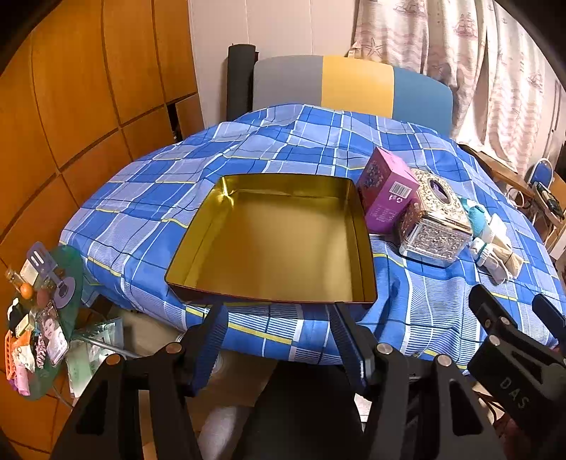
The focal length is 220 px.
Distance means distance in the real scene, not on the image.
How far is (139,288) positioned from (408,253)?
471 mm

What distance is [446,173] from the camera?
0.561m

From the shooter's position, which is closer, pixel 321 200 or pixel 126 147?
pixel 321 200

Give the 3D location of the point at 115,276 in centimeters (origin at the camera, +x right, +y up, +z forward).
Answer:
(-32.3, -5.9, 34.3)

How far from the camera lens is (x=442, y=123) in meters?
0.778

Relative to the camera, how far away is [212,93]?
121.7cm

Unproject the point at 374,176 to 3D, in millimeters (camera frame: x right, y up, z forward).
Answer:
(160, 116, 321)

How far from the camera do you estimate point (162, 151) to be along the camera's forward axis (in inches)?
29.64

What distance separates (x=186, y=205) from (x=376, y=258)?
0.405 meters

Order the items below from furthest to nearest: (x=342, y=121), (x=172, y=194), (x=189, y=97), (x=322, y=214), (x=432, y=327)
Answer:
(x=189, y=97)
(x=342, y=121)
(x=172, y=194)
(x=322, y=214)
(x=432, y=327)

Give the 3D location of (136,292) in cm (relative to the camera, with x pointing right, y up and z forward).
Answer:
(-26.0, -8.3, 33.3)

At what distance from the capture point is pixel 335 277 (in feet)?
1.027

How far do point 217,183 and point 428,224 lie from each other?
39.1cm

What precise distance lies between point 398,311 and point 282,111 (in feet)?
2.913

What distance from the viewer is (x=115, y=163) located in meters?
0.743

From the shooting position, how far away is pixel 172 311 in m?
0.306

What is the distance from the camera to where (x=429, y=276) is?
11.89 inches

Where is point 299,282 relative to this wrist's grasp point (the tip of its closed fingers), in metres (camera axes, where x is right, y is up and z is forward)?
(0.031, -0.017, 0.181)

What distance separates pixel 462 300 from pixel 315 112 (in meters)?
0.828

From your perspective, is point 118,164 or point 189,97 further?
point 189,97

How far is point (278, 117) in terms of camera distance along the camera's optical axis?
81.2 cm

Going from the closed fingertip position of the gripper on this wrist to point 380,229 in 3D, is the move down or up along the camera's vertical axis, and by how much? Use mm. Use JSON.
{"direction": "up", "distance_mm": 66}

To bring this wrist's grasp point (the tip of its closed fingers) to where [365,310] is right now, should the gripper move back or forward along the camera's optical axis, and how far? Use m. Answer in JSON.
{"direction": "forward", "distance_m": 0.114}

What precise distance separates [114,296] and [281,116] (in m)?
0.882

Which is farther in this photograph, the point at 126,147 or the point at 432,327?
the point at 126,147

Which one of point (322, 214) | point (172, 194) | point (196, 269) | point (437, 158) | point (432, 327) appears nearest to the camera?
point (432, 327)

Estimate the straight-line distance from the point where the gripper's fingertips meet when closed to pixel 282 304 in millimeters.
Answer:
121
